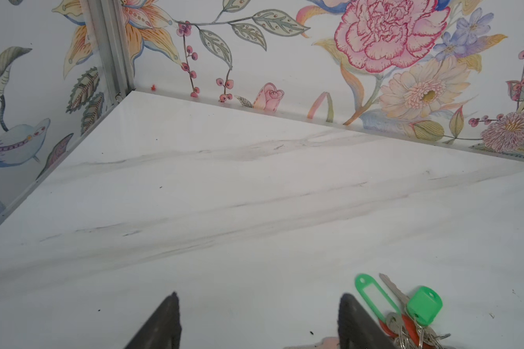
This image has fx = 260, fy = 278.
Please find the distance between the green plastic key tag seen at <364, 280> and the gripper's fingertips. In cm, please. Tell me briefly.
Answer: roughly 21.2 cm
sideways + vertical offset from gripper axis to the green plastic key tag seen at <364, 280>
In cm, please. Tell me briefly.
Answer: Go 10.8 cm to the right and 13.3 cm down.
